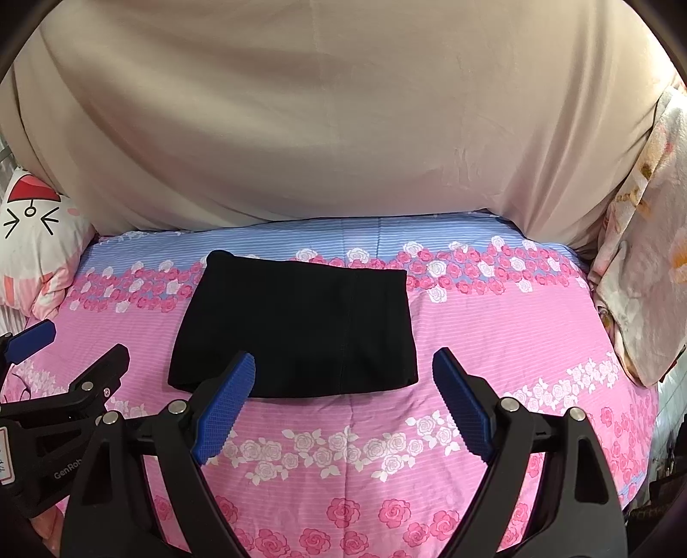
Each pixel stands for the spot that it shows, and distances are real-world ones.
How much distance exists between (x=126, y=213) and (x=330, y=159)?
0.52 meters

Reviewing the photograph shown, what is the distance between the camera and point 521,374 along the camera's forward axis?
0.32 m

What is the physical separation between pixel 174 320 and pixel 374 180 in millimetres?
406

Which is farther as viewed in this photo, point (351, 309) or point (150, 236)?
point (150, 236)

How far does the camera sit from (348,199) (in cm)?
43.7

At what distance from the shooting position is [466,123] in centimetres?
29.6

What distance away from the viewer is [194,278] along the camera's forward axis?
45.5 centimetres

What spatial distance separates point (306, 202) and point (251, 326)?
228 millimetres

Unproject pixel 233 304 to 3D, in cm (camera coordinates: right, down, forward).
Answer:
(-16.7, 3.9, 38.6)

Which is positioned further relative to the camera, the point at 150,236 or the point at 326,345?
the point at 150,236

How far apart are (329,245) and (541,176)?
42.8 centimetres

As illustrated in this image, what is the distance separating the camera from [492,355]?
0.34 m

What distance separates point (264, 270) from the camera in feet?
1.42

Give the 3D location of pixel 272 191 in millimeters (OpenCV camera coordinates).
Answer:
(-118, -148, 422)

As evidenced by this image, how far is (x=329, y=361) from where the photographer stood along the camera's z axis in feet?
1.11

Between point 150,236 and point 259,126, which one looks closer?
point 259,126

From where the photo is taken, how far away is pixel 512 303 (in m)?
0.40
